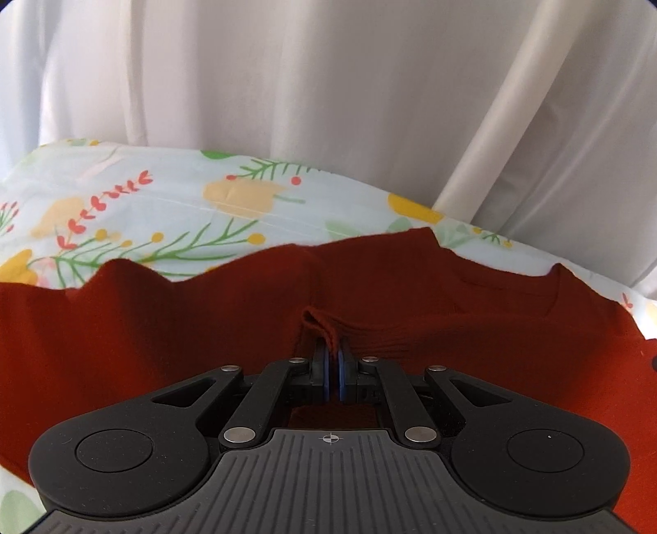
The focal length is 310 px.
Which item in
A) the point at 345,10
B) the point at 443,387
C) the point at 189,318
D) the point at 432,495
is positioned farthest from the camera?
the point at 345,10

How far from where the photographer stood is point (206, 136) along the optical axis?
304 mm

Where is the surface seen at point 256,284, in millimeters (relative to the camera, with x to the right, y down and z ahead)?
(-45, 7, 181)

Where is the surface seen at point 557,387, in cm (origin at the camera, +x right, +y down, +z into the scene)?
(16.4, 8.4, 17.0)

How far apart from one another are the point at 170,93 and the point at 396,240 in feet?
0.936

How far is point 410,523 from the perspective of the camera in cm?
3.6

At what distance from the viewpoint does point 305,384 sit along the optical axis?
9.4 centimetres

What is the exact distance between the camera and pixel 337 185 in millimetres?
291

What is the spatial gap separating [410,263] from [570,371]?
0.160 meters

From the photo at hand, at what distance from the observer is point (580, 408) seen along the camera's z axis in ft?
0.489

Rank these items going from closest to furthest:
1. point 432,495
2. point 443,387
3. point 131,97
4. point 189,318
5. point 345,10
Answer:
point 432,495, point 443,387, point 189,318, point 345,10, point 131,97

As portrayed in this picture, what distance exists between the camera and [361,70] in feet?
0.762

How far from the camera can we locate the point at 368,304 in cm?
19.3

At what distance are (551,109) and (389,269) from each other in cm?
25.8

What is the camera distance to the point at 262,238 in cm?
22.6

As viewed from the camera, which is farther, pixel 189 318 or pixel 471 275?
pixel 471 275

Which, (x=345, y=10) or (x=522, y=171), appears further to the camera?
(x=522, y=171)

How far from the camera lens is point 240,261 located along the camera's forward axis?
0.196m

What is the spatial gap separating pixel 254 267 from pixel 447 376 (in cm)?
13.8

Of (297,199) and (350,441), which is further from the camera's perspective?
(297,199)

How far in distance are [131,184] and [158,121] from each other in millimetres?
101

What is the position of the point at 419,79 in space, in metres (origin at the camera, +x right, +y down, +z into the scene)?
(0.081, -0.178, 0.237)

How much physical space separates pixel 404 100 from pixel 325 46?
9.0cm
